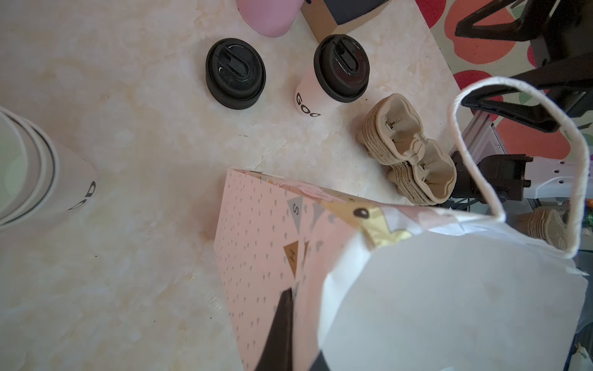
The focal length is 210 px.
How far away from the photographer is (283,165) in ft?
1.206

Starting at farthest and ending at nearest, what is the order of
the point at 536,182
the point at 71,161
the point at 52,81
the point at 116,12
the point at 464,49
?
1. the point at 464,49
2. the point at 536,182
3. the point at 116,12
4. the point at 52,81
5. the point at 71,161

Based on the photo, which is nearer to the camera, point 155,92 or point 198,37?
point 155,92

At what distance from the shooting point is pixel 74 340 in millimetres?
246

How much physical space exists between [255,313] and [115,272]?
251mm

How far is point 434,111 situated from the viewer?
21.37 inches

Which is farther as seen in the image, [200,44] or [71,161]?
[200,44]

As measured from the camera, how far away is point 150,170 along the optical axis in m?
0.289

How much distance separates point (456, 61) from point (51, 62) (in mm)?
888

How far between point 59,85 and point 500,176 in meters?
0.716

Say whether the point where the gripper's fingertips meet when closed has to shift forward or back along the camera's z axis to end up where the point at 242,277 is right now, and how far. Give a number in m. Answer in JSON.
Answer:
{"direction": "forward", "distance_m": 0.062}

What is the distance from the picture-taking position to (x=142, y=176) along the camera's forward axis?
285 mm

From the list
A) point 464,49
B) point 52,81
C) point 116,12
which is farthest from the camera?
point 464,49

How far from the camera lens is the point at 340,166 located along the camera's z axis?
41.4 centimetres

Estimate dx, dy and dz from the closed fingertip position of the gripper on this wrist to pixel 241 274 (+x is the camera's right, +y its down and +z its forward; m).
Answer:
(-0.037, 0.016, 0.065)

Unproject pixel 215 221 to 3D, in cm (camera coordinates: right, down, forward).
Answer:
(-11.6, 5.7, 31.7)

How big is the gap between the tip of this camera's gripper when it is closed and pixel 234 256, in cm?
10.5

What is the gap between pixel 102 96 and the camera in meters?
0.275

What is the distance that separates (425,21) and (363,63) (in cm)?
51.0

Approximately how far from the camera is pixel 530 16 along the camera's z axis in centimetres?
21.6

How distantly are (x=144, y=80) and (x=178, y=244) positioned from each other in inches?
8.75

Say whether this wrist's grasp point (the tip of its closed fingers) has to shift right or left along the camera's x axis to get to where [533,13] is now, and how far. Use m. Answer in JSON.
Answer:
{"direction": "right", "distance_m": 0.250}

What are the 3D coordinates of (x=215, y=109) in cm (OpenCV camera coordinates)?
(-12.1, -10.5, 32.9)

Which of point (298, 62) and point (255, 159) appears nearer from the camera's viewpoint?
point (255, 159)

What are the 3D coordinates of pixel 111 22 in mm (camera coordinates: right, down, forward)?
(-248, -203, 285)

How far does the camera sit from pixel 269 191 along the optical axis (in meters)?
0.138

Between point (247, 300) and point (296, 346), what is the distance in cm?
8.4
